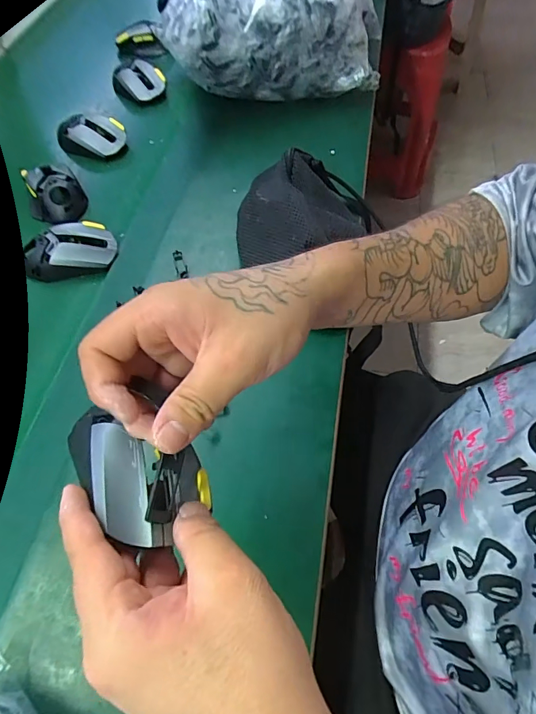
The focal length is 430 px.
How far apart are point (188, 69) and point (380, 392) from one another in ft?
1.674

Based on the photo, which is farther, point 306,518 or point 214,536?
point 306,518

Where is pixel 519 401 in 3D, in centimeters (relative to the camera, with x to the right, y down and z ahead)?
(16.0, 2.8, 27.4)

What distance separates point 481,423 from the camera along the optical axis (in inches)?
12.12

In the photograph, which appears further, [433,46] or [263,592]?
[433,46]

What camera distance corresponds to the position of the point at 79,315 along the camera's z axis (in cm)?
50.7

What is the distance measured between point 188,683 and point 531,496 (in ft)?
0.683

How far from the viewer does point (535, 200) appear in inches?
12.30

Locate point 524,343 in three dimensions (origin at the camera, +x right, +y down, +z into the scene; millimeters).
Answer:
(173, -9, 290)

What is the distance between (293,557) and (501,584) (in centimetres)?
17.0

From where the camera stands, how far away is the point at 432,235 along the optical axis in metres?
0.314

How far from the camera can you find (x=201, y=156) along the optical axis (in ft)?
2.203

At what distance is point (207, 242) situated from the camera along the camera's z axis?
549 mm

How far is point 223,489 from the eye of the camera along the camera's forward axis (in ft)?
1.294

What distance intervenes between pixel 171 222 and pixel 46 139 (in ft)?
1.551

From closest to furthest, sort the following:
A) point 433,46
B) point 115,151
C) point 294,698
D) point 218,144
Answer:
point 294,698
point 115,151
point 218,144
point 433,46

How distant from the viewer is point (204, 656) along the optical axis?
167 mm

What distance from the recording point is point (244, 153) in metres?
0.793

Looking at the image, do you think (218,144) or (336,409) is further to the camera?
(218,144)

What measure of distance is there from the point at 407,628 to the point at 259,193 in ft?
1.503

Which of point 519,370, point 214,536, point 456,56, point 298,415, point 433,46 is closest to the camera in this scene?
point 214,536

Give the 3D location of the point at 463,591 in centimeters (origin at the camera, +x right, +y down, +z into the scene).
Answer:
(13.0, 15.6, 28.6)

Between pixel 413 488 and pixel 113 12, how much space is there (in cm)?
137.9
